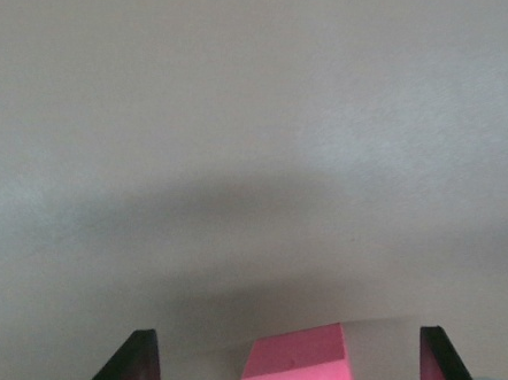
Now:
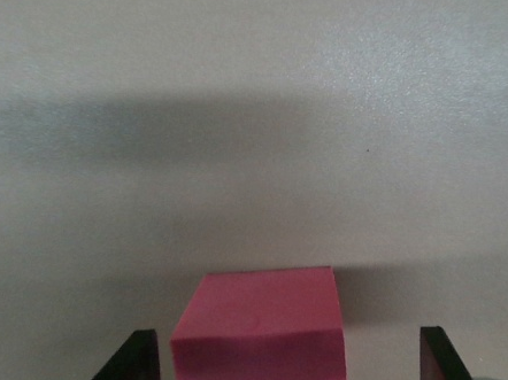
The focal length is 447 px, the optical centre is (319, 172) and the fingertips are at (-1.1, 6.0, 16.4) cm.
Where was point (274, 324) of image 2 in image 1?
[303, 362]
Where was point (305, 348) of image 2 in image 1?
[326, 376]
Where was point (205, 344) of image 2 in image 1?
out of view
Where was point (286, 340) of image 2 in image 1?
[313, 372]
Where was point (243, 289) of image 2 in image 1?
[282, 345]
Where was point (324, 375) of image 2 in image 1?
out of view
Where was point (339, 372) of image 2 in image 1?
out of view
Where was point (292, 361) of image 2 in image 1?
out of view
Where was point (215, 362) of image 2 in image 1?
out of view
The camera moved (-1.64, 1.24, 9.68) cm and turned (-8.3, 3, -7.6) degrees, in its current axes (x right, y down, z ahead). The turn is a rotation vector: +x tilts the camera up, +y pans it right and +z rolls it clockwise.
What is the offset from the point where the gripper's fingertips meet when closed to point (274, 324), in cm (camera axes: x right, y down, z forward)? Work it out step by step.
Same point in image 1: (303, 362)
Lens distortion: small, but the parallax is too slight for a reliable depth
Depth by eye: about 15.8 cm
Right of the camera = (x - centre x) * depth / focal length = (274 - 319) * 15.8 / 447 = -1.6 cm
Down from the camera = (y - centre y) * depth / focal length = (324 - 172) * 15.8 / 447 = 5.4 cm
Offset = (right, down, depth) - fingertips = (-1.6, 5.4, 15.8) - (-1.1, 6.0, 16.4) = (-0.5, -0.6, -0.6) cm
Would closing now pinch that exact spot? yes
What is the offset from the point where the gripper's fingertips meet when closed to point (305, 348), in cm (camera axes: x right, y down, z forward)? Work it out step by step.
Same point in image 1: (326, 376)
Lens distortion: small
Without the rotation = (326, 376) rotated by (8.3, -3, 7.6) degrees = (281, 300)
Parallax in y = 300 - 348 = -48 px
Pixels from centre = 300 - 172 = 128 px
Depth = (focal length * move down - pixels from centre * move ahead) / parallax = (447 * 1.24 - 128 * 9.68) / (-48) = (554.28 - 1239.04) / (-48) = -684.76 / (-48) = 14.3 cm
Right of the camera = (x - centre x) * depth / focal length = (305 - 319) * 14.3 / 447 = -0.4 cm
Down from the camera = (y - centre y) * depth / focal length = (348 - 172) * 14.3 / 447 = 5.6 cm
Offset = (right, down, depth) - fingertips = (-0.4, 5.6, 14.3) - (-1.1, 6.0, 16.4) = (0.7, -0.4, -2.1) cm
Would closing now pinch that exact spot? yes
